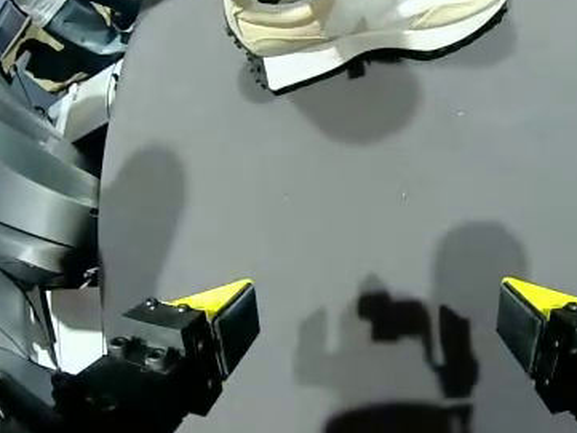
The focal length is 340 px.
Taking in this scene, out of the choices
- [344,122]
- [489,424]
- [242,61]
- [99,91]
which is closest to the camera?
[489,424]

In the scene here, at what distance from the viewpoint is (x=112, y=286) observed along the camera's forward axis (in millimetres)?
349

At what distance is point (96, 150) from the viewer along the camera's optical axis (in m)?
0.808

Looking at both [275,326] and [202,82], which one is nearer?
[275,326]

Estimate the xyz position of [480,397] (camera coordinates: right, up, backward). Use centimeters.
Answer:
(13.0, -14.4, -20.0)

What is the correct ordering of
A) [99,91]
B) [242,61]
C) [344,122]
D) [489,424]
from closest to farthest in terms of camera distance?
[489,424]
[344,122]
[242,61]
[99,91]

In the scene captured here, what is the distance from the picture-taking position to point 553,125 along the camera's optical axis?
21.7cm

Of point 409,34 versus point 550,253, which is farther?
point 409,34

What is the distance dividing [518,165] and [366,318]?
17.3 cm

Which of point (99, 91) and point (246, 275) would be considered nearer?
point (246, 275)

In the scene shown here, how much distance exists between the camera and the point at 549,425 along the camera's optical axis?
0.170 metres

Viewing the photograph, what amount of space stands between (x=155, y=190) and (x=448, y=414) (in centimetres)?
34.4

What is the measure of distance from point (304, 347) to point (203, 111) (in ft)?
0.847

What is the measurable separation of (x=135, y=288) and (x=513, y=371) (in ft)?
1.168

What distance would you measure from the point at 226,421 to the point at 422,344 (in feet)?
0.621

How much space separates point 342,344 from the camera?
24.8 centimetres

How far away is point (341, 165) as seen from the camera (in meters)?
0.281

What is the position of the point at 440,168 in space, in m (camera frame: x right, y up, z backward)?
(0.120, 0.037, -0.249)

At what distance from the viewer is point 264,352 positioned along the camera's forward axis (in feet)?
0.885

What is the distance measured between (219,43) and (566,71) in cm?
39.4

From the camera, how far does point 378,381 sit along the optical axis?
232mm

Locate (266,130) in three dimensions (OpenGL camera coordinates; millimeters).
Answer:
(-23, 81, -317)

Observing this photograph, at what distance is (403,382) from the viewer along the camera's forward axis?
8.84 inches
